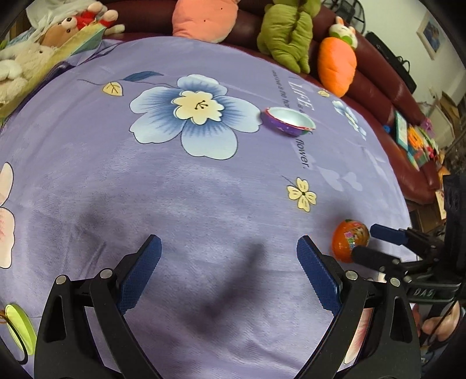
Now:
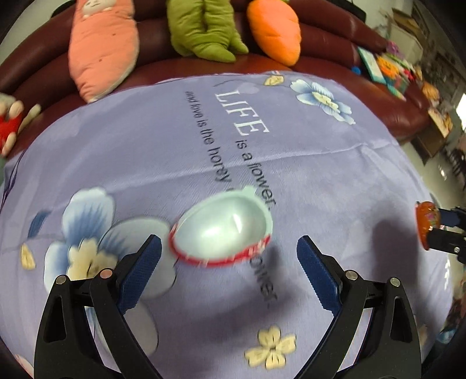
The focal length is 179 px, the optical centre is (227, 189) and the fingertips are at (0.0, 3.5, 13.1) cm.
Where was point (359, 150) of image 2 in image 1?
[363, 149]
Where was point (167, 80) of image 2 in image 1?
[260, 58]
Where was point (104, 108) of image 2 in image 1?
[215, 49]
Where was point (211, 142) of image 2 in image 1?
[284, 97]
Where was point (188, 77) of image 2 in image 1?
[274, 64]
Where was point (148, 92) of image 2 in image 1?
[249, 58]
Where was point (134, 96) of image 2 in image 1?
[239, 55]
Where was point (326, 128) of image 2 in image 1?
[346, 128]
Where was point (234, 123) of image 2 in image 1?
[297, 97]
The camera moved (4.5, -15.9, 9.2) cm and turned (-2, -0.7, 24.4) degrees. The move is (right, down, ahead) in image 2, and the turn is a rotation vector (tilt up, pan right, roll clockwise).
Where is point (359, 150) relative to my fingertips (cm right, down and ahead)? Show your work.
Match in image 1: (363, 149)
Lens distortion: too large to triangulate
Depth ~ 20.5 cm
Right of the camera ~ 19.3 cm
Down from the camera ~ -5.7 cm
From the fingertips = (right, down, depth) - fingertips = (19.3, -5.7, 20.5) - (0.0, 3.5, 13.1) = (19.3, -9.2, 7.4) cm
Between the fingers? no
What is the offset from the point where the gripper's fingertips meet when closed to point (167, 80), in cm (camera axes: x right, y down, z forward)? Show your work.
Match in image 1: (260, 58)
Lens distortion: too large to triangulate
Depth ~ 24.7 cm
Right of the camera ~ -10.1 cm
Down from the camera ~ -18.1 cm
From the fingertips = (right, down, depth) - fingertips = (-10.1, -18.1, 24.7) - (0.0, 3.5, 13.1) = (-10.1, -21.6, 11.6) cm
Between the fingers? no
